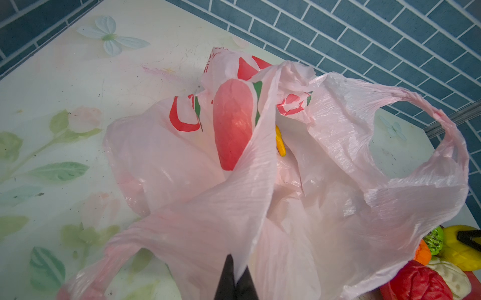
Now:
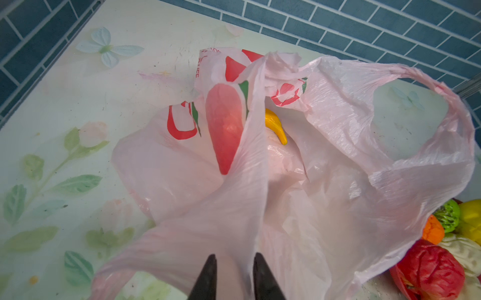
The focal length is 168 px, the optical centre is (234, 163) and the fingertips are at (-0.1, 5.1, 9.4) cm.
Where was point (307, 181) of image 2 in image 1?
[302, 195]
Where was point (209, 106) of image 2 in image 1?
[219, 99]
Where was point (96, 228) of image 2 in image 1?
[75, 223]
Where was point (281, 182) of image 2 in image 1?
[278, 191]
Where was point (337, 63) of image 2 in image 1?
[343, 80]
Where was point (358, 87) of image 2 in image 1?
[360, 106]
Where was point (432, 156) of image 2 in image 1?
[427, 177]
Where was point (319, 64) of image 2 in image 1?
[325, 80]
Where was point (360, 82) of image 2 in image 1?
[363, 101]
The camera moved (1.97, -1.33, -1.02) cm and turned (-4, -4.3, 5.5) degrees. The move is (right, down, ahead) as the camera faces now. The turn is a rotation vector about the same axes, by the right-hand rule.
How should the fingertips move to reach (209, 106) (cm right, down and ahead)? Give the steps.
Match in image 1: (219, 99)
Lens distortion: small
Without the rotation = (219, 99) rotated by (4, 4.3, -5.5) degrees = (225, 87)
Disparity in y = 87 - 106 = -19 px
Pixels from centre = 87 - 163 = -76 px
Depth = (focal length × move down - pixels from centre × move ahead) / disparity = (168 × (-1.33) - (-76) × (-1.02)) / (-19) = (-223.44 - 77.52) / (-19) = -300.96 / (-19) = 15.8 cm
Right of the camera ≈ -2.4 cm
Down from the camera ≈ -5.0 cm
From the fingertips = (right, down, depth) - fingertips = (-2.4, -5.0, 15.8) - (-0.1, 5.1, 9.4) = (-2.3, -10.1, 6.4) cm
Between the fingers? no
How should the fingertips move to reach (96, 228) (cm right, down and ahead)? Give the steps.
Match in image 1: (75, 223)
Lens distortion: small, but non-square pixels can throw off triangulation
Estimated depth ≈ 21.8 cm
Right of the camera ≈ -17.9 cm
Down from the camera ≈ 7.9 cm
From the fingertips = (right, down, depth) - fingertips = (-17.9, 7.9, 21.8) - (-0.1, 5.1, 9.4) = (-17.8, 2.8, 12.4) cm
Between the fingers? no
